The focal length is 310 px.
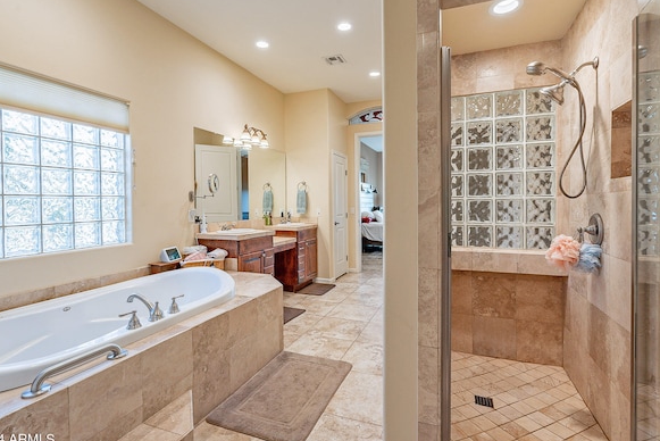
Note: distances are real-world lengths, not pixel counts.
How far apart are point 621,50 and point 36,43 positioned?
3363 millimetres

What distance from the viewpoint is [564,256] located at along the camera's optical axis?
1.77 metres

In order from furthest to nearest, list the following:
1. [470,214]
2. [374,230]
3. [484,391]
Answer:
[374,230]
[470,214]
[484,391]

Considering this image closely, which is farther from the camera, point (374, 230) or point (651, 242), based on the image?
point (374, 230)

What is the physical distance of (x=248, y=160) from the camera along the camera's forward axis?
4.29 meters

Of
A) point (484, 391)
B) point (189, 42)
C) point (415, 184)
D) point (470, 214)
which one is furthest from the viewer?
point (189, 42)

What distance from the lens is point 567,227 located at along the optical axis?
216 cm

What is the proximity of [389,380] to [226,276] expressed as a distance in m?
1.78

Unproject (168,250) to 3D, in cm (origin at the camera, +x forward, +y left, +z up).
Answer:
(294, 151, -28)

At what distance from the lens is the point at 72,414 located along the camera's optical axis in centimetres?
121

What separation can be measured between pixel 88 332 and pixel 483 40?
11.3ft

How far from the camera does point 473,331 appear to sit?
98.4 inches

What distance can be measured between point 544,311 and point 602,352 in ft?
2.11

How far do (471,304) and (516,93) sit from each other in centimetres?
169

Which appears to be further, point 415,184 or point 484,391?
point 484,391

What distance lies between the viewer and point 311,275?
4848 mm

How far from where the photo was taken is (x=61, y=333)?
1.99m

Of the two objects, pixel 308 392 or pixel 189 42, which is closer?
pixel 308 392

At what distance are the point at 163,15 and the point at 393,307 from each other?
11.0 feet

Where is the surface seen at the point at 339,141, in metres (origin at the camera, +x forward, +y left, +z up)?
(5.22, -0.16, 1.33)

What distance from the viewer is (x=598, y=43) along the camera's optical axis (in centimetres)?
168

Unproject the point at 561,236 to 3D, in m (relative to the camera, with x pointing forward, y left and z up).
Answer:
(1.86, -1.42, -0.10)

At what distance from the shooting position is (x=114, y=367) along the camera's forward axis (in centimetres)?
136
